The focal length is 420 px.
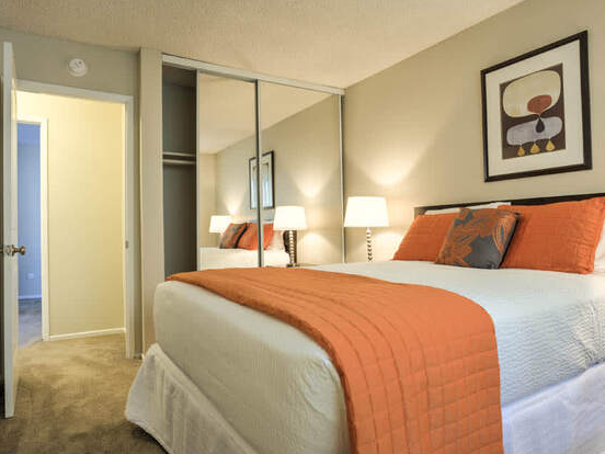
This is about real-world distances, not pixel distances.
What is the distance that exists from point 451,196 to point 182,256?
2312mm

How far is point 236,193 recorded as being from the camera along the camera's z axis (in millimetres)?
3822

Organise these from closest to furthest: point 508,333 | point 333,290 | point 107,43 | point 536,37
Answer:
point 508,333, point 333,290, point 536,37, point 107,43

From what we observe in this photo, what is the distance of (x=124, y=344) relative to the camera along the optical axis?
12.0ft

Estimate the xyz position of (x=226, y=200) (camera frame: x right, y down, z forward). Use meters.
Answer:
(-0.68, -0.24, 3.76)

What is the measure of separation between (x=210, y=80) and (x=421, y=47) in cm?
181

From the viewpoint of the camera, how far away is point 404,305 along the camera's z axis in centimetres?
123

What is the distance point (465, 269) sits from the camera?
2.16 meters

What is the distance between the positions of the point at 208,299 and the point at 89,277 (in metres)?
2.93

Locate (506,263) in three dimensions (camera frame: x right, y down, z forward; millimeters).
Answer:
(1082, 194, 2178)

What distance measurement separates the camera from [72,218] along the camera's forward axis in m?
4.03

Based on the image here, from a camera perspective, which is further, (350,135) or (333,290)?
(350,135)

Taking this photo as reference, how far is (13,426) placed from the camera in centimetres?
215

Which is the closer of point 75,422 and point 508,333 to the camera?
point 508,333

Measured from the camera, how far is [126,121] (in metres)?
3.40

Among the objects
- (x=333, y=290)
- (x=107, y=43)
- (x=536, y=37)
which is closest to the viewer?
(x=333, y=290)

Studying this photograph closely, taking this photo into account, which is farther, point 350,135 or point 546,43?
point 350,135

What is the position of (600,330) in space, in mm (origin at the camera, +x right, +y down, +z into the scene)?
(1157, 403, 1593)

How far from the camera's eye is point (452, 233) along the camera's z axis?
2411 millimetres

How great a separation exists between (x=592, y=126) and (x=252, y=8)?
219 centimetres

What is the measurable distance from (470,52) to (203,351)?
2.80 metres

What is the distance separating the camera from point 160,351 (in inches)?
80.3

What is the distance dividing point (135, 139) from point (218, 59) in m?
0.97
